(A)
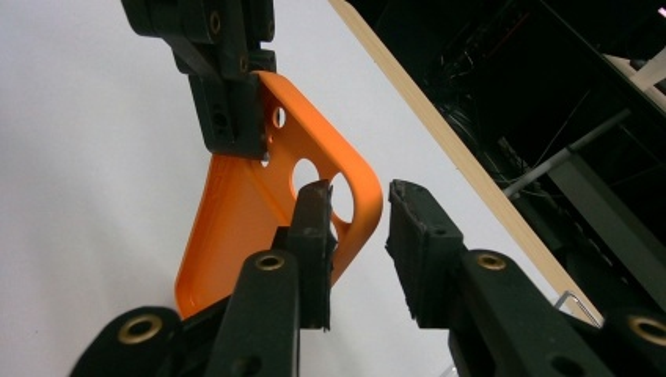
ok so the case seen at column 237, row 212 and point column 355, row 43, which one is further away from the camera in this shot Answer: point column 355, row 43
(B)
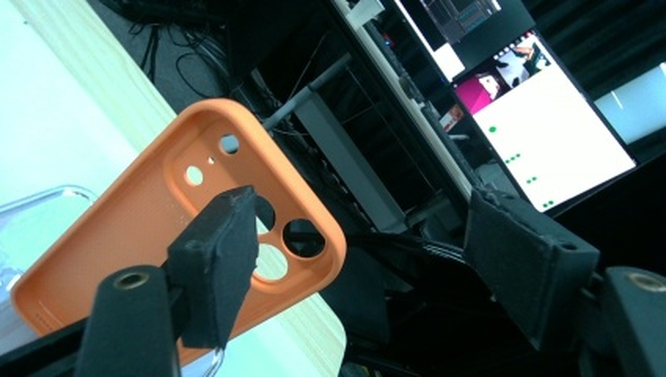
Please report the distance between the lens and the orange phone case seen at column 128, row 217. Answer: approximately 13.9 centimetres
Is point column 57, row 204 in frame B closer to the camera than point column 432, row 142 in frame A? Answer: yes
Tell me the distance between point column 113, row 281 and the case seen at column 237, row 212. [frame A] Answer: approximately 11.3 centimetres
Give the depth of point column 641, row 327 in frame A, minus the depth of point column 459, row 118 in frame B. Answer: -135.1 centimetres
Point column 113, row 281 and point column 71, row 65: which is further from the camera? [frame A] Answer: point column 71, row 65
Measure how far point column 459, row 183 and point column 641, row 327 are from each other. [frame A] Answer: approximately 38.4 centimetres
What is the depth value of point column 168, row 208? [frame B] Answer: approximately 13.0 centimetres
